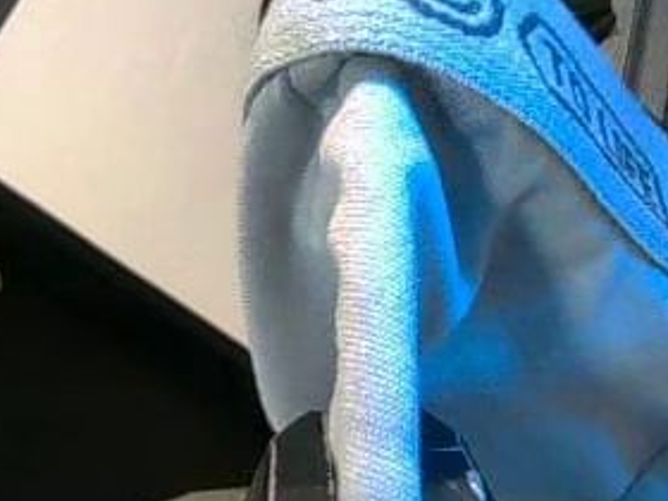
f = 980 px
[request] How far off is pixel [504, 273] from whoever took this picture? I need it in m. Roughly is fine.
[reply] 0.12
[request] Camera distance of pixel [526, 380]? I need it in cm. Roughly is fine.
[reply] 12
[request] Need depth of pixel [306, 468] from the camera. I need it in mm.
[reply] 87
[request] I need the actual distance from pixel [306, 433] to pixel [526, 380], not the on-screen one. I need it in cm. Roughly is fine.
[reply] 4
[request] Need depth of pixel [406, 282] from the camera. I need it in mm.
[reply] 88
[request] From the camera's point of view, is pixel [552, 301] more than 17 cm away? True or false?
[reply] false
